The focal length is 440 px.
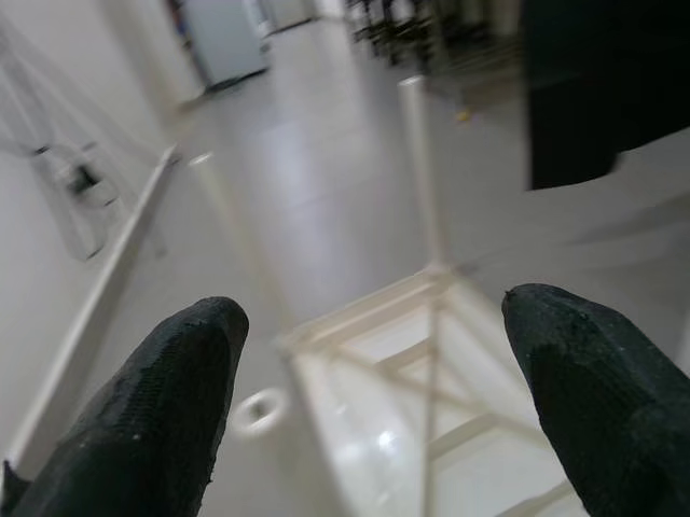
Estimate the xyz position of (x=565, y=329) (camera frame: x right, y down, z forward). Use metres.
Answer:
(0.038, 0.012, 0.077)

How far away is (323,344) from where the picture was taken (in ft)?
2.782

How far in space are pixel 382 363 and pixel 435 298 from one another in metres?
0.181

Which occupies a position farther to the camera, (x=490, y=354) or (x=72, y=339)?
(x=72, y=339)

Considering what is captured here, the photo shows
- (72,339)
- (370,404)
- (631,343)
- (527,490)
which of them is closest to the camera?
(631,343)

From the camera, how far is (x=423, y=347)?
76.8 centimetres

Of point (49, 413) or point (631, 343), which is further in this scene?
point (49, 413)

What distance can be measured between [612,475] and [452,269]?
0.840m

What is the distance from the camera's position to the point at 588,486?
0.069 m

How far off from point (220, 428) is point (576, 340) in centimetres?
6.4

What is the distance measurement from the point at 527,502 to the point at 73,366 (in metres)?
0.921

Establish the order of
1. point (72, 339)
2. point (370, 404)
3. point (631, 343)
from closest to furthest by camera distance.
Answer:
point (631, 343) < point (370, 404) < point (72, 339)

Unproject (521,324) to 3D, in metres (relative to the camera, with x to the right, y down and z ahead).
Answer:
(0.036, 0.014, 0.091)

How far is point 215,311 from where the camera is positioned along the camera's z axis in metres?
0.090

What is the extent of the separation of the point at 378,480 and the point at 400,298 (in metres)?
0.367

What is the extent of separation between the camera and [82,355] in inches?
38.91

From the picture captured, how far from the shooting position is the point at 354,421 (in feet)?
2.250

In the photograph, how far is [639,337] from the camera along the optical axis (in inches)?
2.77

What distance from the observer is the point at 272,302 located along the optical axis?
2.663 ft

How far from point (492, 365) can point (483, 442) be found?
13.4 centimetres

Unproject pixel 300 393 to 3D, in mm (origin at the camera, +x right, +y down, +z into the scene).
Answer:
(-86, 237, 774)

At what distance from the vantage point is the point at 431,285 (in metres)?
0.883

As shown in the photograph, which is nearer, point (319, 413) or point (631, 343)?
point (631, 343)
